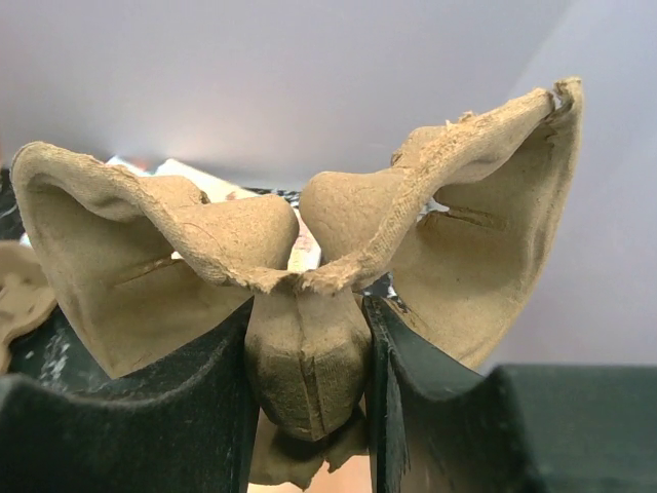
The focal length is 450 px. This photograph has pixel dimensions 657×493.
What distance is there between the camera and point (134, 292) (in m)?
0.154

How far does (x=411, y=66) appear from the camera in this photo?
61.6cm

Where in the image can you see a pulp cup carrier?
(157, 241)

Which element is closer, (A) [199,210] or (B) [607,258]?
(A) [199,210]

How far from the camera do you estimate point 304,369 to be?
0.098 m

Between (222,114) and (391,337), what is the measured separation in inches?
23.99

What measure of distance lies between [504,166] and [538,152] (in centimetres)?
1.1

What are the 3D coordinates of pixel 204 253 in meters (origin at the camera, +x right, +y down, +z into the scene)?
(-0.027, 0.001, 0.097)

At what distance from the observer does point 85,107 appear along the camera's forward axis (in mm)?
614

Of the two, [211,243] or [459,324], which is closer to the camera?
[211,243]

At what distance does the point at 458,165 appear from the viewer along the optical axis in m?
0.103

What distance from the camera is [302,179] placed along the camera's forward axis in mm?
778

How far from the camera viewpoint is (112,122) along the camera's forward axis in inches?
25.15

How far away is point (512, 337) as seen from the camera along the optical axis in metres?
0.615

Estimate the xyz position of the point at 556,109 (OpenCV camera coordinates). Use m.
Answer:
(0.058, -0.035, 0.112)

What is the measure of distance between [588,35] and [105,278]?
0.605 meters

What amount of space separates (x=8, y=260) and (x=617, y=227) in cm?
69.4

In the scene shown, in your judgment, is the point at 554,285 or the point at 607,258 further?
the point at 554,285
